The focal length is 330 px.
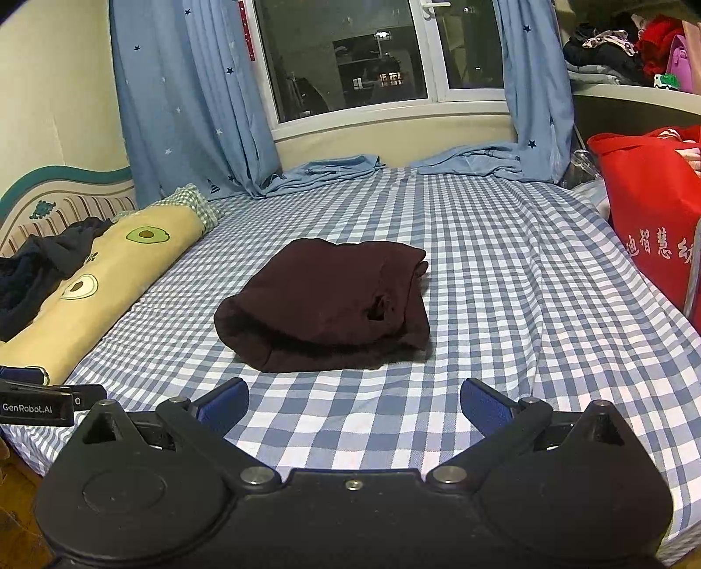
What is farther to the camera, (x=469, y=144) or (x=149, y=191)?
(x=149, y=191)

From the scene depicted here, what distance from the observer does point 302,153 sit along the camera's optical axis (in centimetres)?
143.2

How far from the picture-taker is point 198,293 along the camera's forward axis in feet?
2.339

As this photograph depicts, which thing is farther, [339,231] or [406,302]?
[339,231]

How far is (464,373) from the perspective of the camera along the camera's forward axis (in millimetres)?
382

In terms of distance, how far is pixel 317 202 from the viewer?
3.741 ft

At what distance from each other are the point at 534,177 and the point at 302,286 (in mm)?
948

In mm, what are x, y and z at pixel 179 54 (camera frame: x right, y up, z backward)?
(-847, 1197, -1066)

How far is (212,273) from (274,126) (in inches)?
40.62

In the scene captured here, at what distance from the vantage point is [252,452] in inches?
13.13

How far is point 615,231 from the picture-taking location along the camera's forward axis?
21.13 inches

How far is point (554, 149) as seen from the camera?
92.4 cm

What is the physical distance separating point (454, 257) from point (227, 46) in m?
1.322

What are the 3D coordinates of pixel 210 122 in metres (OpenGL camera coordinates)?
(-0.696, 0.867, -1.296)

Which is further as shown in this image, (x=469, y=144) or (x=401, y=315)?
(x=469, y=144)

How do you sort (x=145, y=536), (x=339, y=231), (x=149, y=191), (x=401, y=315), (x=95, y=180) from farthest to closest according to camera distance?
(x=149, y=191) > (x=95, y=180) > (x=339, y=231) > (x=401, y=315) > (x=145, y=536)

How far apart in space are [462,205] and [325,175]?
0.708 meters

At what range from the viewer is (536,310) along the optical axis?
0.425 m

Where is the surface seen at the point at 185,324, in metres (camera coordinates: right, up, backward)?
(-0.345, -0.046, -0.607)

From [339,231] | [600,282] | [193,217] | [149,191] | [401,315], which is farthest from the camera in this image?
[149,191]

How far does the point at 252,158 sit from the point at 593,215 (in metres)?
1.302

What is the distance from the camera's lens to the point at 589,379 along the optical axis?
320mm

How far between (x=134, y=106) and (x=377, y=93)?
133.9 centimetres
